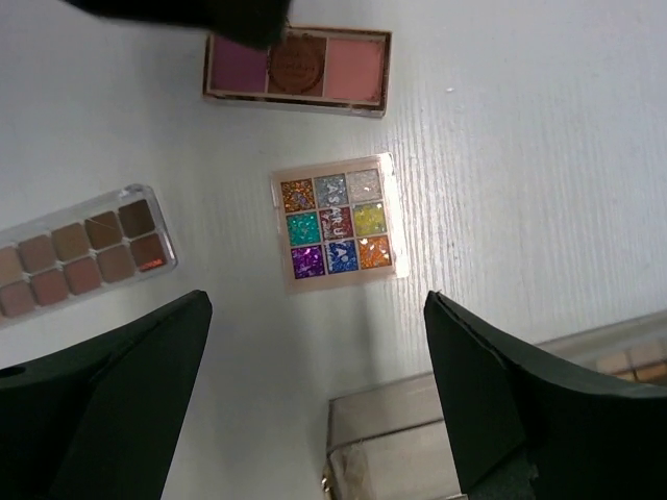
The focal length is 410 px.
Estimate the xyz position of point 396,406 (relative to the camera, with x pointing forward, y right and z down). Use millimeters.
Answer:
(242, 37, 90)

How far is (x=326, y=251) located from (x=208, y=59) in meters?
0.127

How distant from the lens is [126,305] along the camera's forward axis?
24.1 cm

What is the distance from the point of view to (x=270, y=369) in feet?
0.793

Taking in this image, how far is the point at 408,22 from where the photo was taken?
23.5 centimetres

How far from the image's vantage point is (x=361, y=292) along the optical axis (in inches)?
9.44

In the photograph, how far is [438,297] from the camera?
141 mm

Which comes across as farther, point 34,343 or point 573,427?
point 34,343

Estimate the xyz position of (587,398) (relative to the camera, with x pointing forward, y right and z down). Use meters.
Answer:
(0.057, 0.036, 0.020)

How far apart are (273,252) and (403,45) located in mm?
142

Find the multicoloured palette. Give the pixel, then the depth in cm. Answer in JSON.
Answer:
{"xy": [336, 222], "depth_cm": 23.4}

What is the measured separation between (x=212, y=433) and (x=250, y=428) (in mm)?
24

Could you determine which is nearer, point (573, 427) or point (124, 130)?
point (573, 427)

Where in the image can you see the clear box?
[417, 438]

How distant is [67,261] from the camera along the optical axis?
236 millimetres

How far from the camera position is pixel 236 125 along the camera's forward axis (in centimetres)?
23.7

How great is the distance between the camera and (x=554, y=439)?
0.213 feet

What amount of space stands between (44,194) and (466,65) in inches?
10.22

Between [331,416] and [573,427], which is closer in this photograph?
[573,427]
